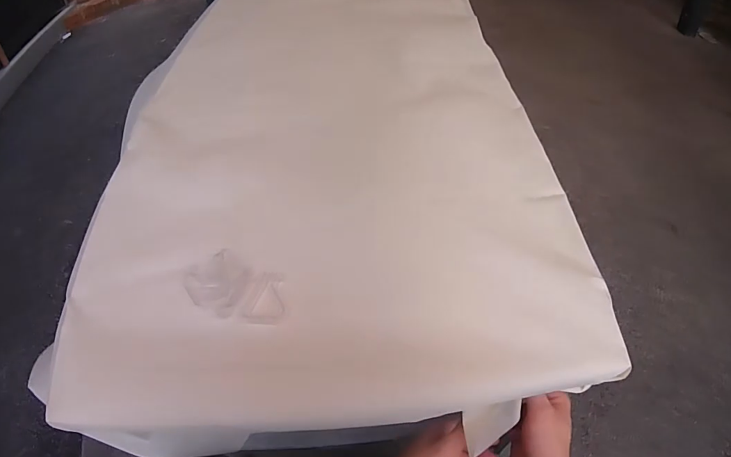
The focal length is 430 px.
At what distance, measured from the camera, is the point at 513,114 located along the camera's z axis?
0.528 meters

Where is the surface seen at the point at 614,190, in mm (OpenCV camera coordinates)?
(717, -128, 1094)

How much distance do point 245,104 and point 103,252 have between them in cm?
28.7

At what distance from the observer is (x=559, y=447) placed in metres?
0.320

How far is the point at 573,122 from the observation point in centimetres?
126.8

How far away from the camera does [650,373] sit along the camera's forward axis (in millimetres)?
787

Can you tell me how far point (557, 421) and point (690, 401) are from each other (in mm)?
731

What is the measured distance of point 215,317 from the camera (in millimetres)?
380

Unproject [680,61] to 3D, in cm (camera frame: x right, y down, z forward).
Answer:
(161.0, -95.9, 168.3)

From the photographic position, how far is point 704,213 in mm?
1052

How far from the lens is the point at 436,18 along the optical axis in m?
0.731

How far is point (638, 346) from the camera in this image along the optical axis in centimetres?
82.7

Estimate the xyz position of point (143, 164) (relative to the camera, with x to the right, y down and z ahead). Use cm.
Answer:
(-32.2, -9.9, 55.5)

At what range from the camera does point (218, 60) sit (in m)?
0.726
